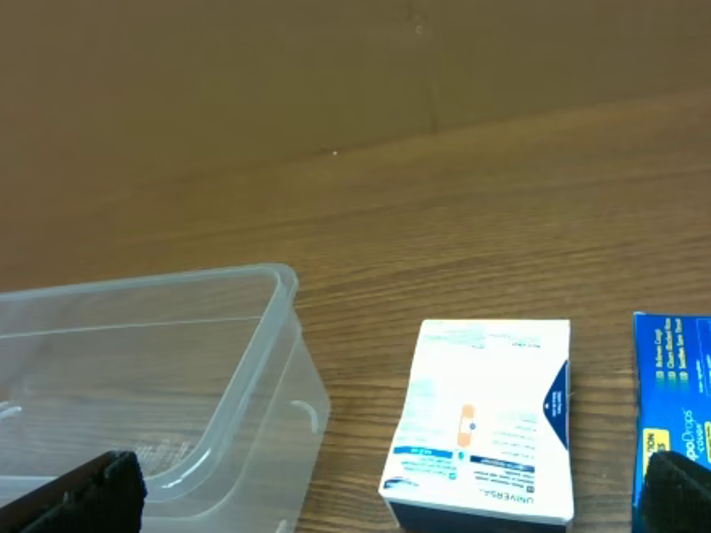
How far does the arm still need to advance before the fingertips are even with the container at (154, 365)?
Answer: 23.2 centimetres
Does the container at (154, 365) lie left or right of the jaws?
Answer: left
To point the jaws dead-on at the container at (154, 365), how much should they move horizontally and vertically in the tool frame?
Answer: left: 16.0 centimetres, down: 12.7 centimetres
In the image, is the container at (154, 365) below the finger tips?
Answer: no
